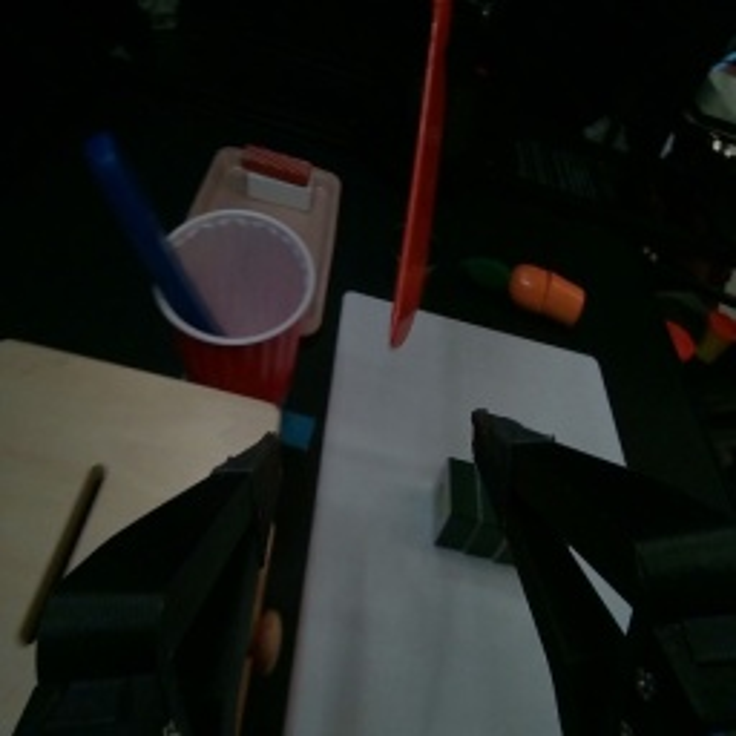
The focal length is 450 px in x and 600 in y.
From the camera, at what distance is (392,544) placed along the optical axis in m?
0.33

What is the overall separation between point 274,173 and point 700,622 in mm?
511

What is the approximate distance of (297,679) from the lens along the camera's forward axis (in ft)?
0.88

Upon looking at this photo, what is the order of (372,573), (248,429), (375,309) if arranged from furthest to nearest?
(375,309) → (372,573) → (248,429)

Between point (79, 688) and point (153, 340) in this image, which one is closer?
point (79, 688)

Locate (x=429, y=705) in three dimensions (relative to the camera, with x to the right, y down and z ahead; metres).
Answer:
(0.037, 0.154, 0.275)

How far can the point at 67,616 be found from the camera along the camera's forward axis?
69 mm

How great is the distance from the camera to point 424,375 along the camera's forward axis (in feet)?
1.38

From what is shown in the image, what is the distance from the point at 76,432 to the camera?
0.695 feet

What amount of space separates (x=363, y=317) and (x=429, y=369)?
0.07 meters

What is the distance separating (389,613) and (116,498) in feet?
0.59

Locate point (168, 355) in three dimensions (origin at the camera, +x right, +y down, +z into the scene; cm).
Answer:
(-17.3, -1.1, 38.6)

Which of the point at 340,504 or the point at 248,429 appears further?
the point at 340,504

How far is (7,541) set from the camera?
0.602 feet

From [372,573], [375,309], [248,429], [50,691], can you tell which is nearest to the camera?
[50,691]

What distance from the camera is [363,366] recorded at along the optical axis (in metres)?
0.41

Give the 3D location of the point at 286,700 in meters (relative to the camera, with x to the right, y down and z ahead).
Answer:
(-0.049, 0.145, 0.263)

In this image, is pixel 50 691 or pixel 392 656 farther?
pixel 392 656

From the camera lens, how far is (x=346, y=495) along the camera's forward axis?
13.39 inches

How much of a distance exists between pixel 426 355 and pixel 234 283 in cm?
18.8

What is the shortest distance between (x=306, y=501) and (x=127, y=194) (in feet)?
0.62

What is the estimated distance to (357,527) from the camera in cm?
32.8

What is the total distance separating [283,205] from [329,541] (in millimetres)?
317
